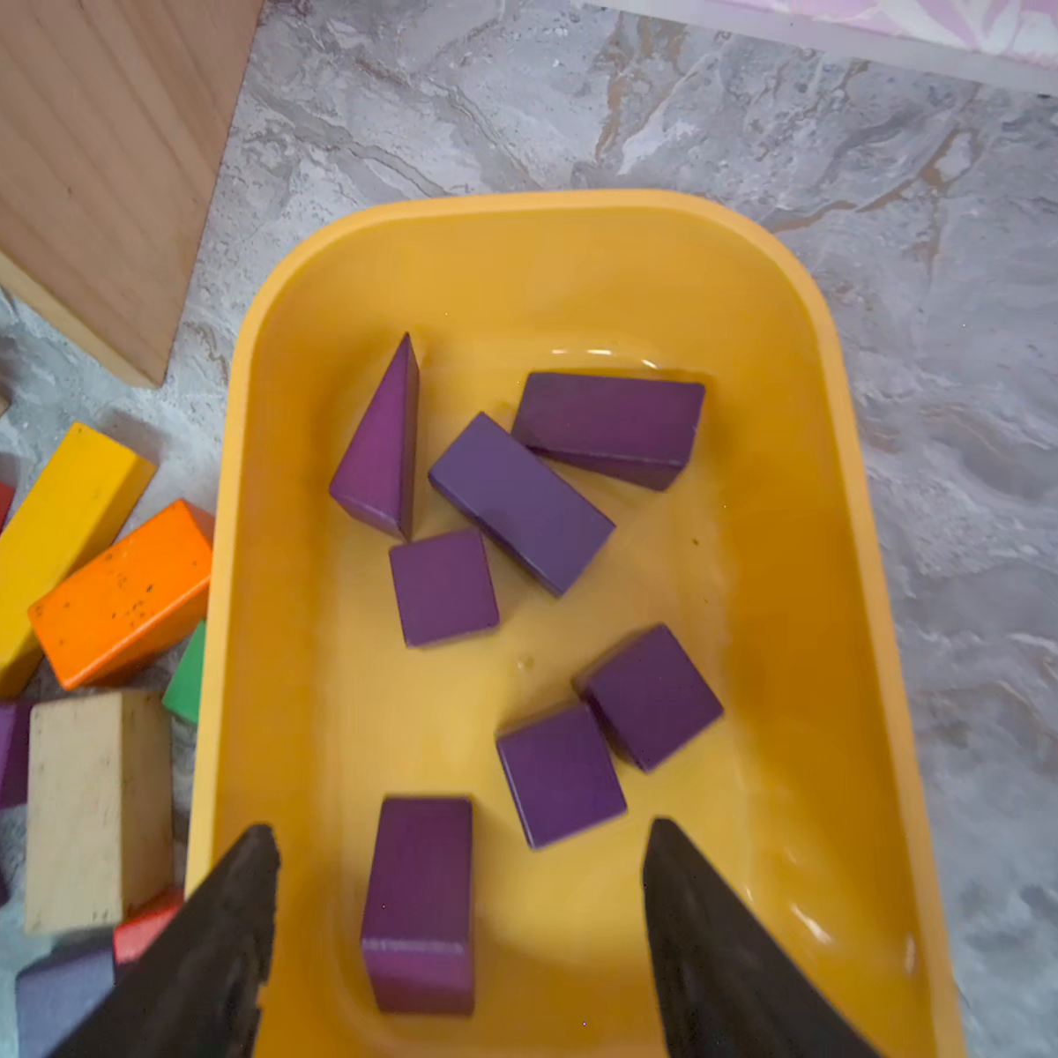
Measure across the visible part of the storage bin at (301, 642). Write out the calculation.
Actual size ≈ 16.3 cm
Opposite edges: (209, 624), (892, 624)
Apparent size = 892 − 209 = 683 px
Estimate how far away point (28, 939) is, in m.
0.19
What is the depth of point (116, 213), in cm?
20.0
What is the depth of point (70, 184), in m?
0.18
